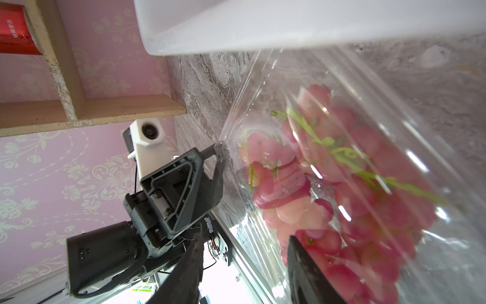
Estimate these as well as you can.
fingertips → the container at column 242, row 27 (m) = 0.09
